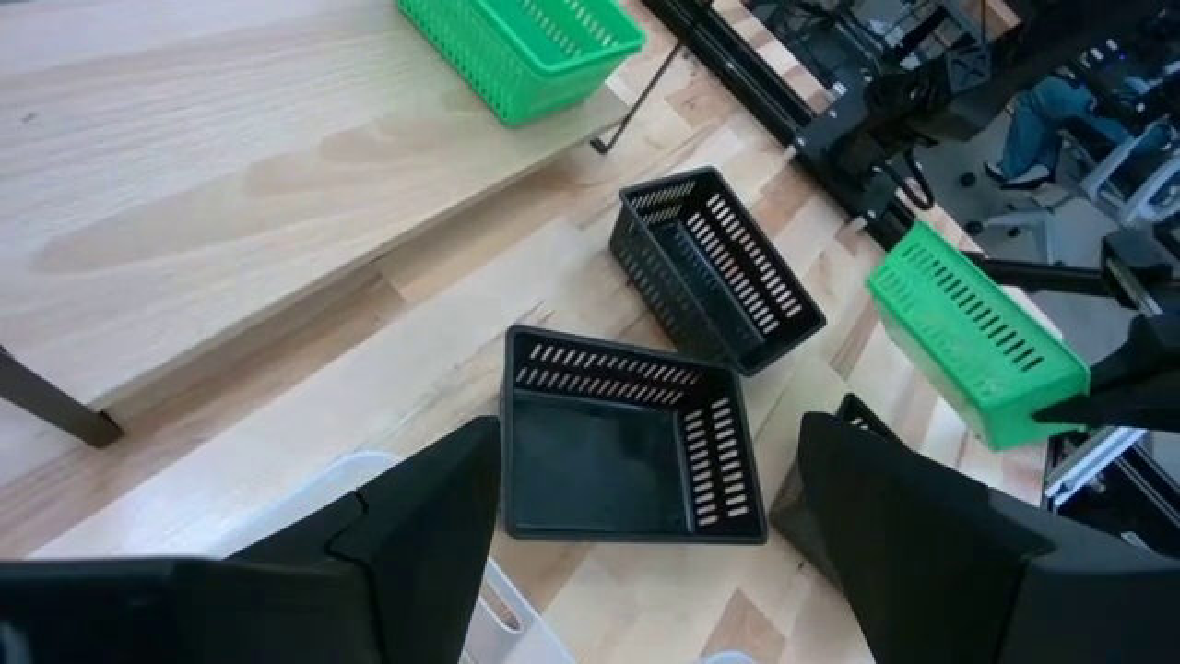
Operator: Which way should I slide the picture under the crop box to centre the black slotted basket seen at (793, 517), right or left?
Robot: left
Operator: Rotate the picture 90 degrees clockwise: which edge, bottom or top, is the black slotted basket seen at (793, 517) now closer to?
Robot: bottom
